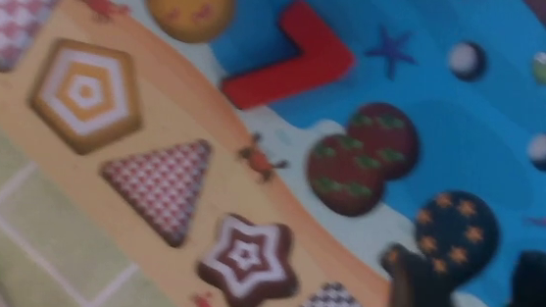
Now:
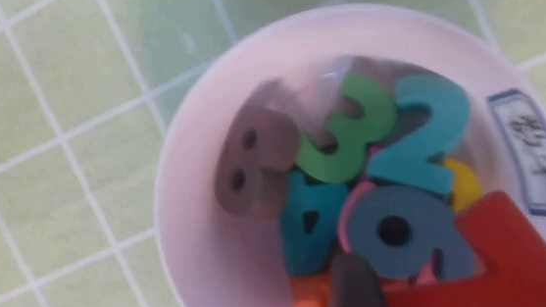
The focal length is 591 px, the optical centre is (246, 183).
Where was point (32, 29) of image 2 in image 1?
out of view
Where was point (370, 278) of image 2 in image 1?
on the gripper
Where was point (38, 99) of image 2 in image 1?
out of view
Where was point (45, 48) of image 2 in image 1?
out of view
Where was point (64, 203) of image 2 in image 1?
out of view
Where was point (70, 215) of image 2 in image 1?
out of view
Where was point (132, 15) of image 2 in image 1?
out of view
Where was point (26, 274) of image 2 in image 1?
out of view
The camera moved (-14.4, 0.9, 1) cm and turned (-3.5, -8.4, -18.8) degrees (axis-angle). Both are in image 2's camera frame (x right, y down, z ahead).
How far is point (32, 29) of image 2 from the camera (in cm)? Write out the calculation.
In image 1: out of view, so can't triangulate
Estimated depth ≈ 24.6 cm
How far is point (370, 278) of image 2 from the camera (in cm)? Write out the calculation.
In image 1: it moves with the camera, so can't triangulate
Estimated depth ≈ 10.1 cm
